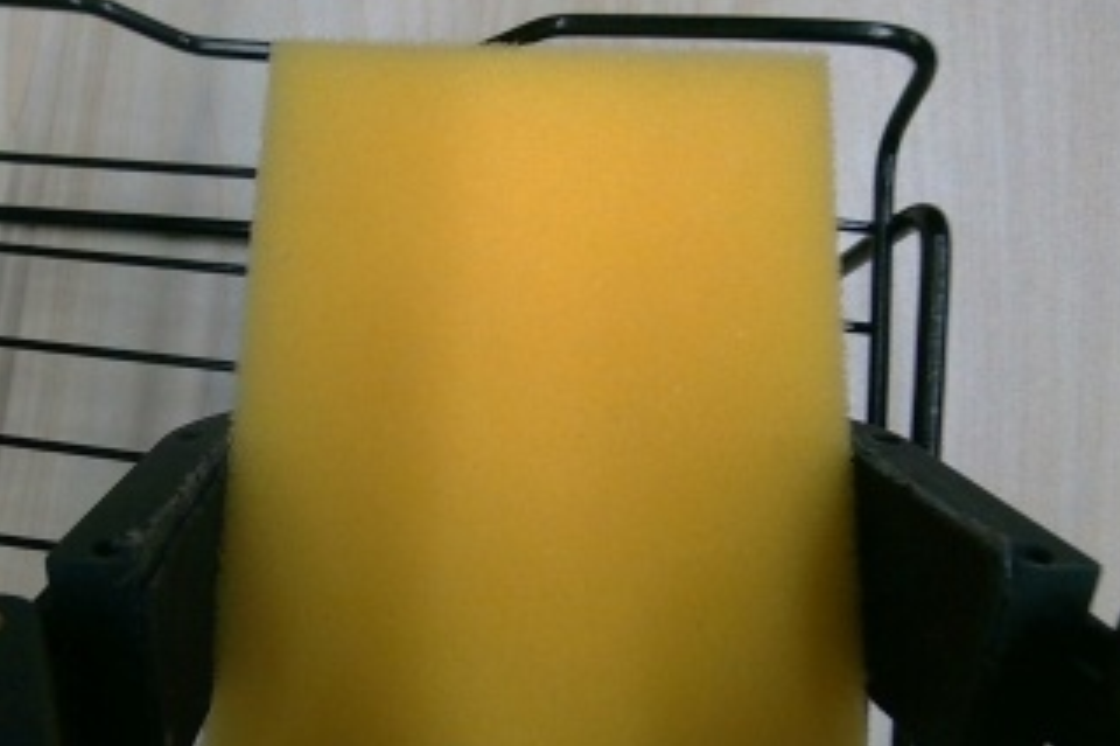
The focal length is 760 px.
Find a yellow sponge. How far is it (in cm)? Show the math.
Location: (540, 425)
Endpoints: (236, 436), (845, 436)
Size in the image = 845 - 236 = 609 px
Actual size ≈ 6.6 cm
Distance = focal length * actual size / size in the image = 760 * 6.6 / 609 = 8.2 cm
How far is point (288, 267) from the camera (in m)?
0.083
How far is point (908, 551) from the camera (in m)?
0.076
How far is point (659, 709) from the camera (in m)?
0.077
